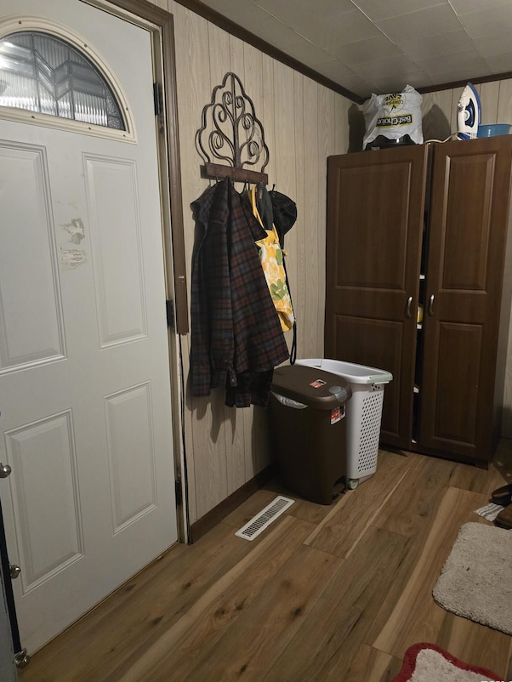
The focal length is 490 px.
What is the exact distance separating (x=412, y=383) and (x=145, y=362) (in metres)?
1.77

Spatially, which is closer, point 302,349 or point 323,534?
point 323,534

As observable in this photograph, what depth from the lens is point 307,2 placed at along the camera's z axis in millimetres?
1993

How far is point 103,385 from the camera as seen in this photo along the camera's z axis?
5.96 feet

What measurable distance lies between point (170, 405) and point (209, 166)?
1.05 m

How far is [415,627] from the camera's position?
1.77 meters

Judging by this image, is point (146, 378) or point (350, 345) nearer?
point (146, 378)

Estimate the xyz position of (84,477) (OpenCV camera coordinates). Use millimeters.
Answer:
(-625, 497, 1785)

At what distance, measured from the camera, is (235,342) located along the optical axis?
7.13ft

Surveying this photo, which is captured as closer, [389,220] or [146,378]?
[146,378]

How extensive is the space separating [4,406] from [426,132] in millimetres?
3088

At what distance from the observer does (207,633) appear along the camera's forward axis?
177 centimetres

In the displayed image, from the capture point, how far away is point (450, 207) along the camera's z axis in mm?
2760

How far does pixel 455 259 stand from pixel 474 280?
156 millimetres

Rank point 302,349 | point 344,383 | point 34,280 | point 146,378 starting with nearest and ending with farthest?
point 34,280
point 146,378
point 344,383
point 302,349

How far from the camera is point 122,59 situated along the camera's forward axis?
1736 millimetres

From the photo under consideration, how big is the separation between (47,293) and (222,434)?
1.16 meters

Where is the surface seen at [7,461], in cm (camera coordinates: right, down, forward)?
(-77, 37, 152)

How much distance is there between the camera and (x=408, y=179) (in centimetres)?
284

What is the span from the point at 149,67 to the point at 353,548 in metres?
2.19

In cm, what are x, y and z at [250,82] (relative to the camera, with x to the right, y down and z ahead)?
(-3, -125, 235)

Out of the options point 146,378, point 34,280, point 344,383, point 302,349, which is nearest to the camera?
point 34,280

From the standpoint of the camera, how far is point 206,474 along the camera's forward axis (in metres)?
2.34
